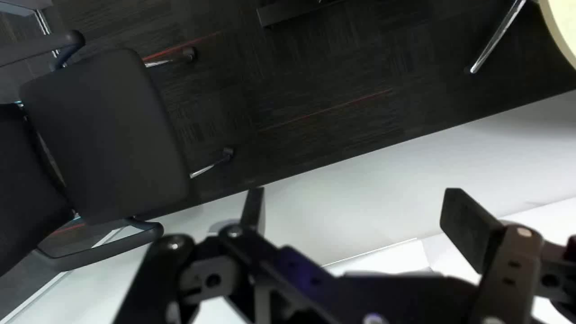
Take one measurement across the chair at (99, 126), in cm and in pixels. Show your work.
Actual size ≈ 62.9 cm
Opposite edges: (99, 54), (99, 260)
Size in the image = 260 - 54 = 206 px
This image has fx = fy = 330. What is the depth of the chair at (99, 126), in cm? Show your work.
Depth = focal length · actual size / size in the image = 330 · 62.9 / 206 = 100.8 cm
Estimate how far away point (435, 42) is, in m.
1.319
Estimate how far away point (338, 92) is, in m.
1.380
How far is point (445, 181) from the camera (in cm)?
82.6
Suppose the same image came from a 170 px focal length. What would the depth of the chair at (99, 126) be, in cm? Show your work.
Depth = focal length · actual size / size in the image = 170 · 62.9 / 206 = 51.9 cm
